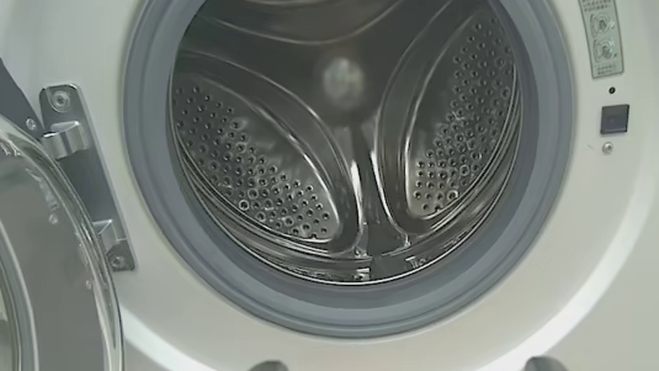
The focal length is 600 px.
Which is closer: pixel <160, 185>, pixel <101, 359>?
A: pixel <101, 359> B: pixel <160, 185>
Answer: A: pixel <101, 359>
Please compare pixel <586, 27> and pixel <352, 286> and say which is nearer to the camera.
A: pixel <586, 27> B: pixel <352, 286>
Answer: A: pixel <586, 27>
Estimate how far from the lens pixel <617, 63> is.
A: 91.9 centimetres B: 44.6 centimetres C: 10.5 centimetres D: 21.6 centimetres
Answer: B: 44.6 centimetres
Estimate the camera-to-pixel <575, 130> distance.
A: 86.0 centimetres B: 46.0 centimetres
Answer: B: 46.0 centimetres
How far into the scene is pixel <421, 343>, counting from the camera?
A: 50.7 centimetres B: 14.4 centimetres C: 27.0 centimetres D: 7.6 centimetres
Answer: A: 50.7 centimetres
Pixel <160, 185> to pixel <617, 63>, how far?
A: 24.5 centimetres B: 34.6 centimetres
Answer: B: 34.6 centimetres
